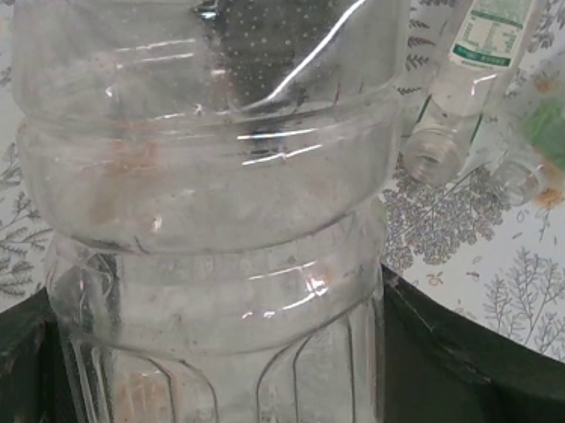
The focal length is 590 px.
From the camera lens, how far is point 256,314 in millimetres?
86

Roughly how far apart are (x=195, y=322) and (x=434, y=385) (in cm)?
3.6

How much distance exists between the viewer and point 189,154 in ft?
0.264

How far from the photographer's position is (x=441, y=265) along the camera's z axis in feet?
1.392

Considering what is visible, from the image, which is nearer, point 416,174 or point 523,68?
point 416,174

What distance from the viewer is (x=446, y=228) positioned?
0.435 meters

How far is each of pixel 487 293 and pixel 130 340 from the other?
36.8 centimetres

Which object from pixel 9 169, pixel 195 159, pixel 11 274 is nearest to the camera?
pixel 195 159

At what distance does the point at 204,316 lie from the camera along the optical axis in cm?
8.5

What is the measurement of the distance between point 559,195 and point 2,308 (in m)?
0.407

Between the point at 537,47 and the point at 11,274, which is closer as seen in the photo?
the point at 11,274

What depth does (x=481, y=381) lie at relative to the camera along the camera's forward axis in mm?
75

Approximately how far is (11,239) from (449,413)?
39.3 centimetres

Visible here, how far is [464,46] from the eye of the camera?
0.431 m

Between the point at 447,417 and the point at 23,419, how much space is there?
0.201 feet

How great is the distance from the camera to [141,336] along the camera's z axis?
88 mm

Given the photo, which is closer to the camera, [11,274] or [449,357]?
[449,357]

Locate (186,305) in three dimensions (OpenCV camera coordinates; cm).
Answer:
(-1.4, 1.4, 8.5)

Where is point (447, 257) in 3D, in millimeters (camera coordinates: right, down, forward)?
(115, 32, 427)

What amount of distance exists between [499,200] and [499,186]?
1.8 centimetres

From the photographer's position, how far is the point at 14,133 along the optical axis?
44.4cm

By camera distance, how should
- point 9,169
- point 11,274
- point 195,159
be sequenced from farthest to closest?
point 9,169 > point 11,274 > point 195,159

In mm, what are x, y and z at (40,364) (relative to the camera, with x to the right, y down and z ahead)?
(-39, 25, 92)
